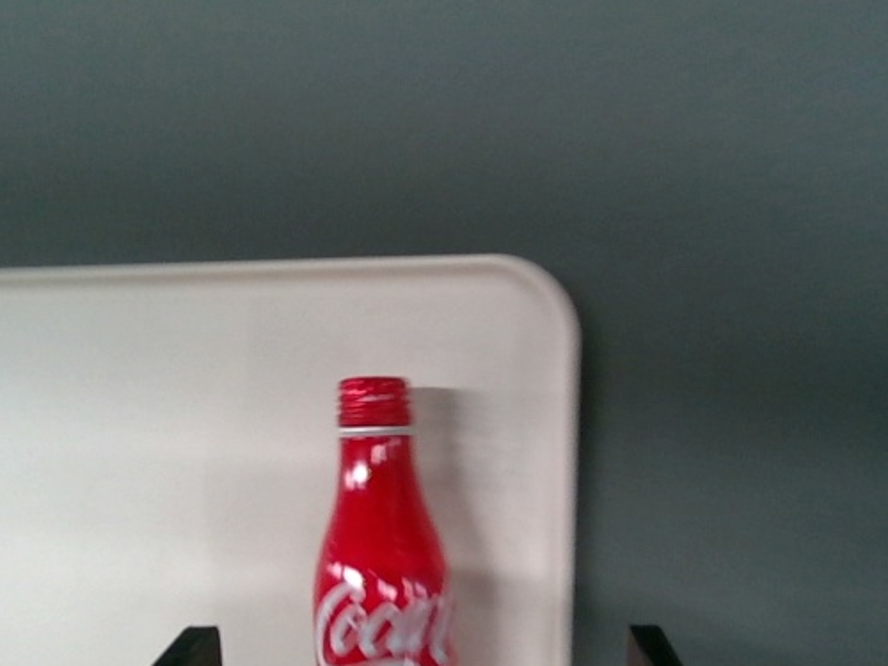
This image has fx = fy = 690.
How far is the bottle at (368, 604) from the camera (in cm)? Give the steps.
Actual span ≈ 5.0 cm
Opposite edges: (315, 606), (450, 601)
Span in pixels = sqrt((450 - 315)^2 + (606 - 601)^2) = 135 px
Distance from the camera = focal length * actual span / span in pixels = 690 * 5.0 / 135 = 25.6 cm
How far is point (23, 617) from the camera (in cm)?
33.9
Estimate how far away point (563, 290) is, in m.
0.291
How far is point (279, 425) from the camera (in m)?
0.314
